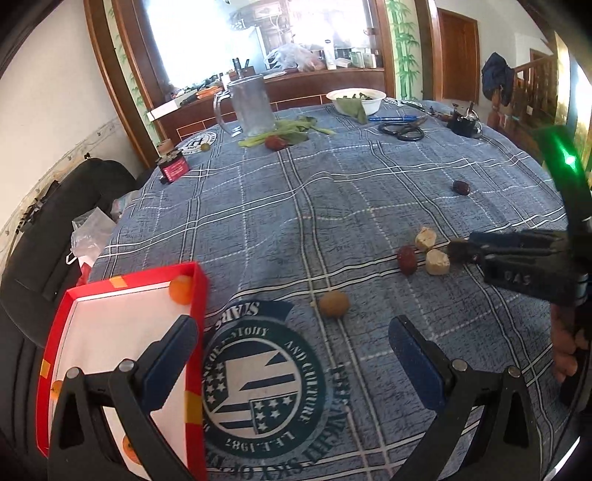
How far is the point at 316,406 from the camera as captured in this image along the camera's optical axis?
13.1 centimetres

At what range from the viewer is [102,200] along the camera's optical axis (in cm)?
83.5

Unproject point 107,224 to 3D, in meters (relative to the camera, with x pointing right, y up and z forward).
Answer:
(-0.646, 0.091, 0.592)

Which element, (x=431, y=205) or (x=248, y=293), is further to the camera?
(x=431, y=205)

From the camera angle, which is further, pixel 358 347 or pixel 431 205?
pixel 431 205

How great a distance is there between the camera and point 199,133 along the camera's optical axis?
57.7 cm

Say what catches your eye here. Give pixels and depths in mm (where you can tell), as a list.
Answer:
- white bowl (357, 99): 408 mm
- glass mug (251, 105)
- orange fruit (181, 291): 190 mm

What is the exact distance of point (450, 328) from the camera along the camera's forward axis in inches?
5.66

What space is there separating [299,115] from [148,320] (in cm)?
55.1

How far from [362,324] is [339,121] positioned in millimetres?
453

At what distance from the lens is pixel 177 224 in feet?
0.990

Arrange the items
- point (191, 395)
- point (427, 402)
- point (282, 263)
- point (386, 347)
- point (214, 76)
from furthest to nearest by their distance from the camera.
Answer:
point (214, 76) > point (282, 263) > point (386, 347) > point (191, 395) > point (427, 402)

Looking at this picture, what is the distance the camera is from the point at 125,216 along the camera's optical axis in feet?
1.146

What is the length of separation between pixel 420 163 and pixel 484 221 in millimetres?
143

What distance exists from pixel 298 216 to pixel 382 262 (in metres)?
0.104

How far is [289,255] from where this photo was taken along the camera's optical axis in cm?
21.8

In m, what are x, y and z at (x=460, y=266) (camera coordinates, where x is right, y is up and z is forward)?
(0.159, -0.015, 0.176)

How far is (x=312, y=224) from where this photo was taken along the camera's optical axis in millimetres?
241
